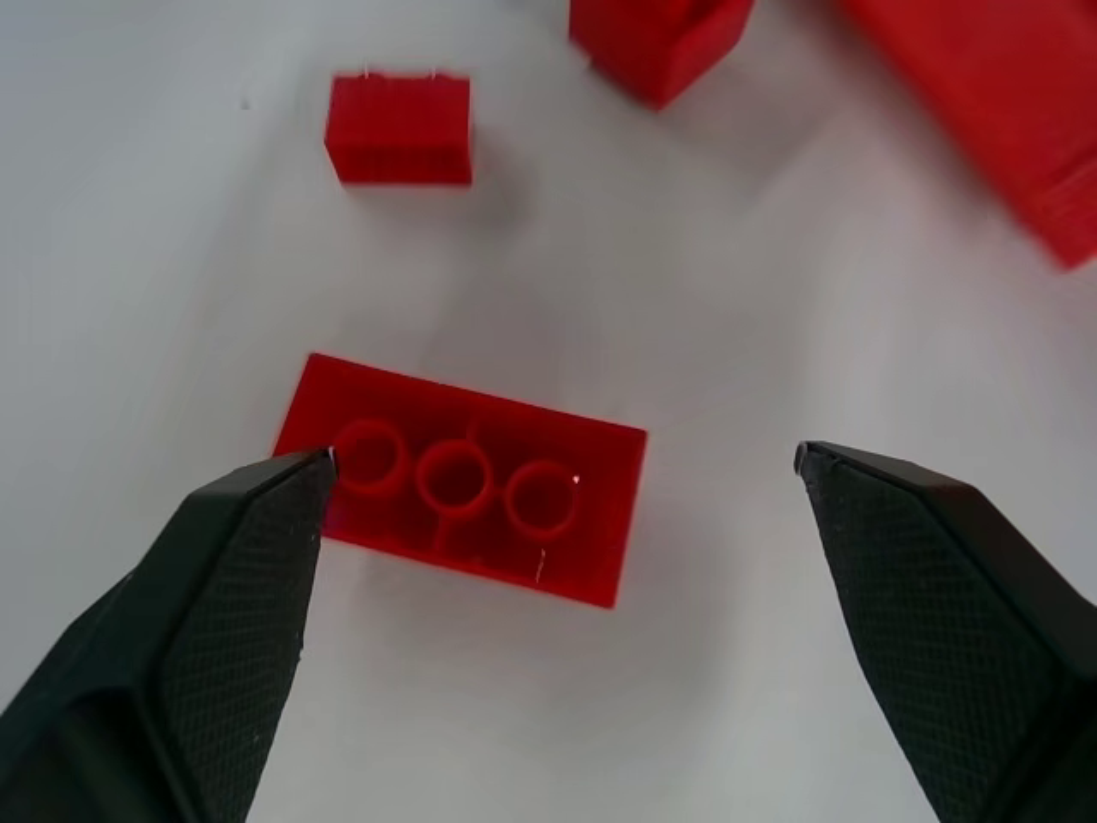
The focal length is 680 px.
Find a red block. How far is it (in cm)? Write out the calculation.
Position in the image: (467, 480)
Edge pixels: (279, 437), (630, 520)
Span in pixels = √((630 − 279)² + (520 − 437)²) = 361 px
Physical span ≈ 6.2 cm
Distance from the camera = focal length × physical span / span in pixels = 680 × 6.2 / 361 = 11.7 cm
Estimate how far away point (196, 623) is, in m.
0.061
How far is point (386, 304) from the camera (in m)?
0.159
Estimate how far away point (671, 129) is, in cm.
17.2
